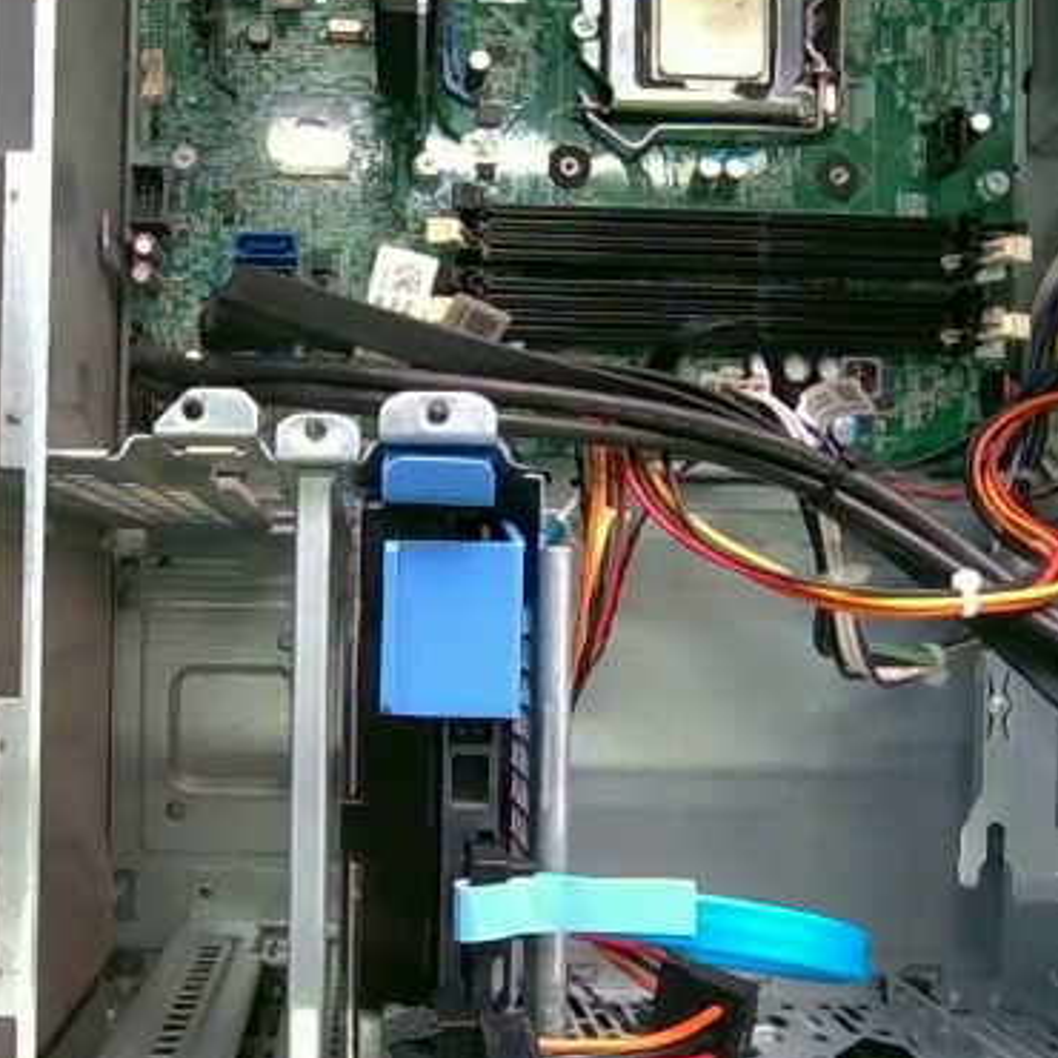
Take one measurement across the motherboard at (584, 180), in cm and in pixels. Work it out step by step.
Actual span ~ 24.1 cm
Edge pixels: (133, 174), (1010, 186)
Apparent span = sqrt((1010 - 133)**2 + (186 - 174)**2) = 877 px
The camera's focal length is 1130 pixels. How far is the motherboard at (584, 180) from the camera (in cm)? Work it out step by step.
Depth = focal length * actual span / apparent span = 1130 * 24.1 / 877 = 31.1 cm
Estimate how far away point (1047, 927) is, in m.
0.29
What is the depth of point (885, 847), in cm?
32.7
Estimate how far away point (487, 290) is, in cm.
30.2
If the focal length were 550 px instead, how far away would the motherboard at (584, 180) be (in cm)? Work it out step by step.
Depth = focal length * actual span / apparent span = 550 * 24.1 / 877 = 15.1 cm
